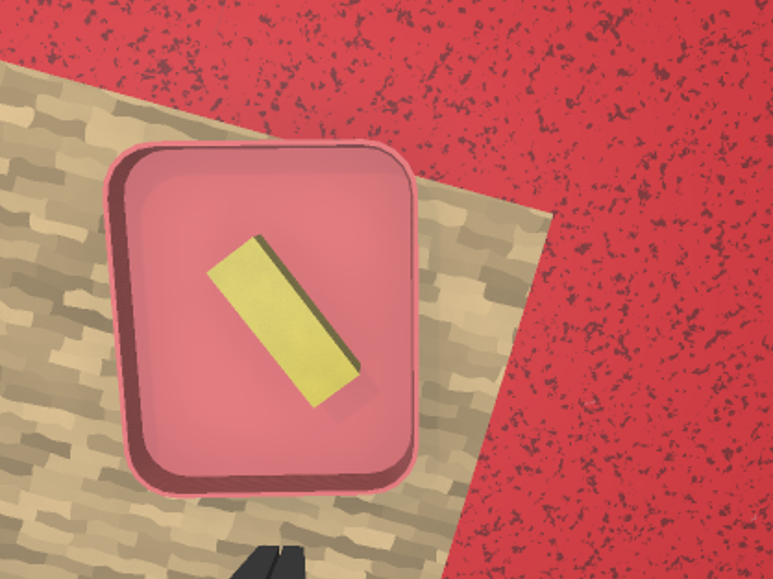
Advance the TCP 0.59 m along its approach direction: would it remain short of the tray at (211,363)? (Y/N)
N.

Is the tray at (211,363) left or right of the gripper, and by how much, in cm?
Close to 7.3 cm to the left.

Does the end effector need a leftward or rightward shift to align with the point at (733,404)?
Right, I think.

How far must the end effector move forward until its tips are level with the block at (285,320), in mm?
The block at (285,320): 218 mm.

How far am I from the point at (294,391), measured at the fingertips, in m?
It measures 0.247 m.

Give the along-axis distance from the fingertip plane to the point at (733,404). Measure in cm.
25.4 cm more.

